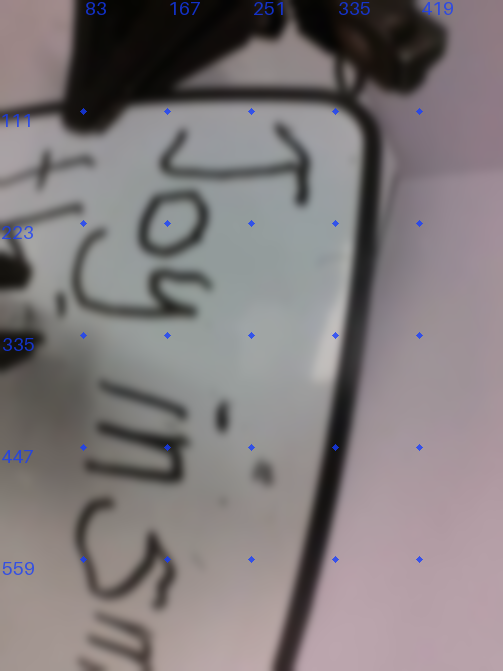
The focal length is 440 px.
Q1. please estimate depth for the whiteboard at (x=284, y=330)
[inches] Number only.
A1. 4.4

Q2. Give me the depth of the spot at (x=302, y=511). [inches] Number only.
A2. 4.0

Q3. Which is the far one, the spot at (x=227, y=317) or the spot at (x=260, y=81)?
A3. spot at (x=260, y=81)

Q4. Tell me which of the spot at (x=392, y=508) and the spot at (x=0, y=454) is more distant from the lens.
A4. spot at (x=392, y=508)

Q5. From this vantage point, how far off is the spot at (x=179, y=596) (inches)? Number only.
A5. 4.0

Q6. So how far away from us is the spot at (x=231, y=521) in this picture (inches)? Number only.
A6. 4.1

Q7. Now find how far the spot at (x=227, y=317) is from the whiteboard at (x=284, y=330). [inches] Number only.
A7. 0.6

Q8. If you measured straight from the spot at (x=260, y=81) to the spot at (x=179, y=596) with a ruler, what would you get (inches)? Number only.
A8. 17.6

